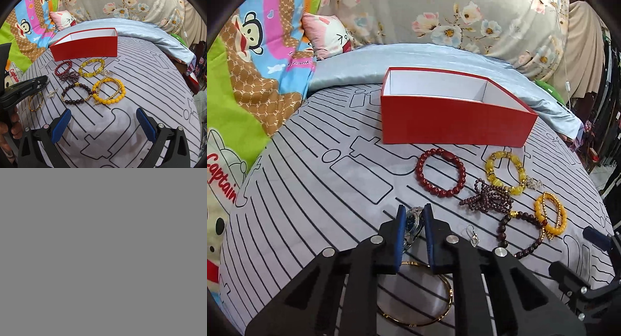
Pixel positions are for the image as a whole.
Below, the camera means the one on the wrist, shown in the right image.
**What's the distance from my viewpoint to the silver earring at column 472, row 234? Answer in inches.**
5.1 inches.

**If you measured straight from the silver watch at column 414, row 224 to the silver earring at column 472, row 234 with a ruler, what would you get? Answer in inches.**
2.2 inches.

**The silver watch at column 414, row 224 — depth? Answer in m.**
0.120 metres.

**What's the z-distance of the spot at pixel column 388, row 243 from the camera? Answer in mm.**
75 millimetres.

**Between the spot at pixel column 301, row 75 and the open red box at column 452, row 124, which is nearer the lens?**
The open red box at column 452, row 124.

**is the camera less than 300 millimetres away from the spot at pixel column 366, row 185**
Yes.

